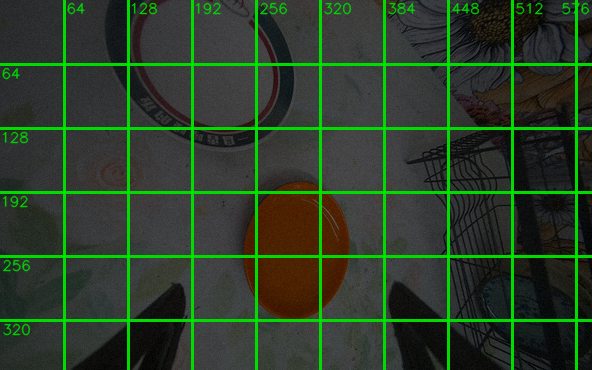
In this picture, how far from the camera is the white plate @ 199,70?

Looks like 215mm.

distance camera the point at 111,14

I'd say 173mm.

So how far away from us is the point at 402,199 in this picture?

391mm.

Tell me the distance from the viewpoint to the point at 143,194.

Maybe 207mm.

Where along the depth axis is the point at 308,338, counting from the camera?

About 272mm.

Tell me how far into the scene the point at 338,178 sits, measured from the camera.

I'd say 323mm.

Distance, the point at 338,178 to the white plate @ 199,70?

approx 226mm

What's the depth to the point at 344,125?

Around 340mm.

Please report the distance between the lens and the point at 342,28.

Estimated at 360mm.

